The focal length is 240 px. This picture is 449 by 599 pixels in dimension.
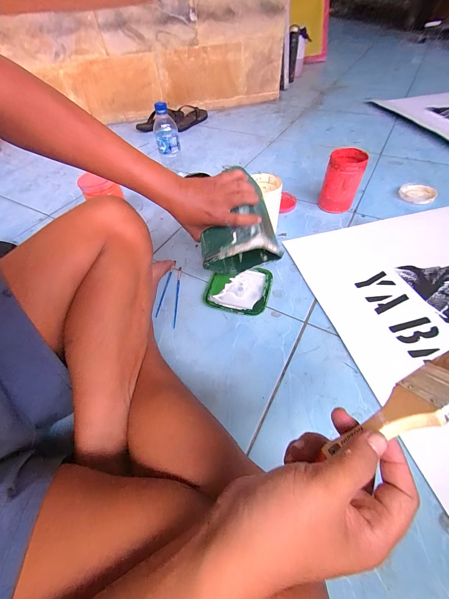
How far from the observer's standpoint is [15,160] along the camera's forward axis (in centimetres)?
100.9

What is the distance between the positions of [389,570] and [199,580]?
0.977 feet

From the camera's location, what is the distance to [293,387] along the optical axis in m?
0.404

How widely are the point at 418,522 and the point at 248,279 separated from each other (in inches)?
17.14

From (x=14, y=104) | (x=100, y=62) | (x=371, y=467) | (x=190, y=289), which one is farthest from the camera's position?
(x=100, y=62)

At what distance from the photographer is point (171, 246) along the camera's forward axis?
2.068 ft

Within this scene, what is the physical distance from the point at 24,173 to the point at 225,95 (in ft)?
3.168

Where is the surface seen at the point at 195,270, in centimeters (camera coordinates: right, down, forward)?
(-6.8, -6.9, 57.5)

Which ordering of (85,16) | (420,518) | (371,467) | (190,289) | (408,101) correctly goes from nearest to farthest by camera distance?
1. (371,467)
2. (420,518)
3. (190,289)
4. (85,16)
5. (408,101)

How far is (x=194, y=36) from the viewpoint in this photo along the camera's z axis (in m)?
1.026

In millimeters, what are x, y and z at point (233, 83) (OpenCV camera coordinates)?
(45, -1030, 1169)

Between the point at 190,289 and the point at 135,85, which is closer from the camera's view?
the point at 190,289

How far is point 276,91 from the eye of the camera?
1.211 m

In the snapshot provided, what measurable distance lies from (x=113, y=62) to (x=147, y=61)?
0.142 meters

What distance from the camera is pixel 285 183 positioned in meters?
0.791

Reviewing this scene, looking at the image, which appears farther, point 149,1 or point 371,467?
point 149,1

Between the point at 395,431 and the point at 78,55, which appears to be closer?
the point at 395,431

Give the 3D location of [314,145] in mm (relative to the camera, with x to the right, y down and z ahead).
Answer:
(343, -587, 934)

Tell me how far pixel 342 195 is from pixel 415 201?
8.72 inches

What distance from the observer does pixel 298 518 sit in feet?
0.428

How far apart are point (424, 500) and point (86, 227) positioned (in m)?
0.579

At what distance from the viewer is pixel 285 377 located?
41.4cm

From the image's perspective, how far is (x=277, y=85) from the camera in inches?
46.92
